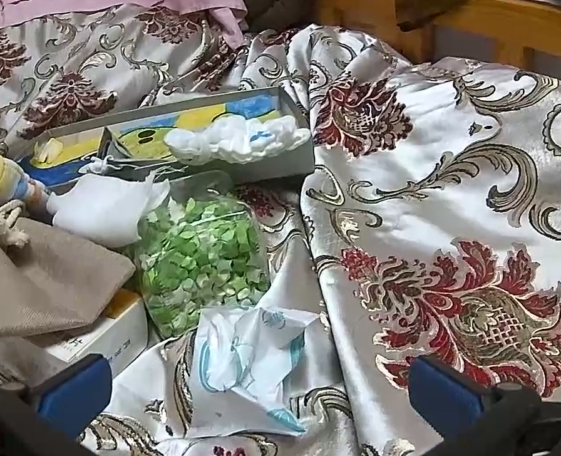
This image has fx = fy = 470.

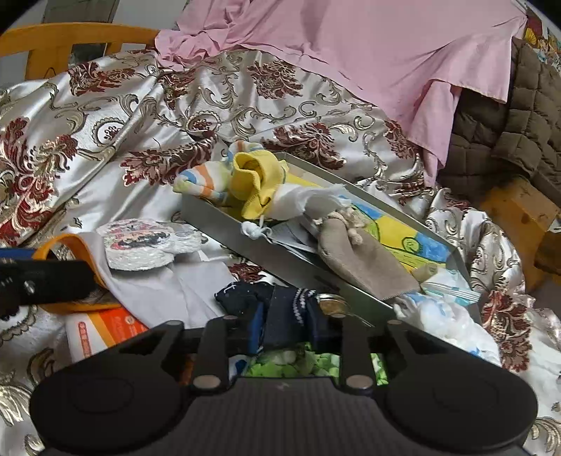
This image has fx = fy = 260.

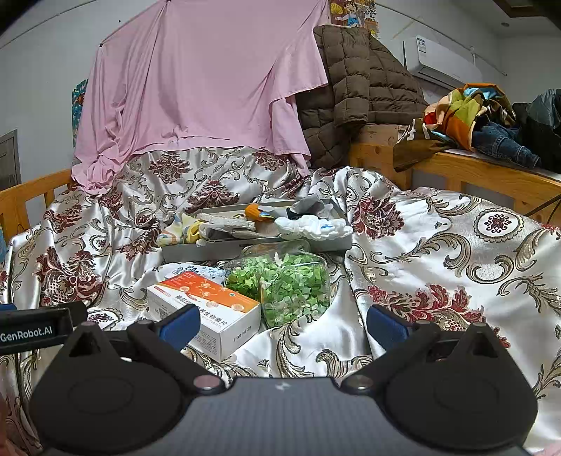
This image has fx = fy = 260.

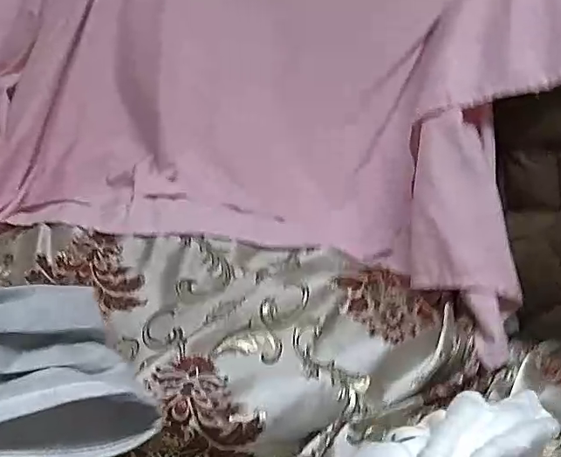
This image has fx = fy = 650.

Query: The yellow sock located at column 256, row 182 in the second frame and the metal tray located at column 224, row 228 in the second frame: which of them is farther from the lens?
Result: metal tray
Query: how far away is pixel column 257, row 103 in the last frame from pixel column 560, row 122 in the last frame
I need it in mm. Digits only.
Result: 517
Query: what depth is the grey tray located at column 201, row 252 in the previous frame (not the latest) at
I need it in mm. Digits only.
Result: 458
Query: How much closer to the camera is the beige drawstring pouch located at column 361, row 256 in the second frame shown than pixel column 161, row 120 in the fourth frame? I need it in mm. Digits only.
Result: 838
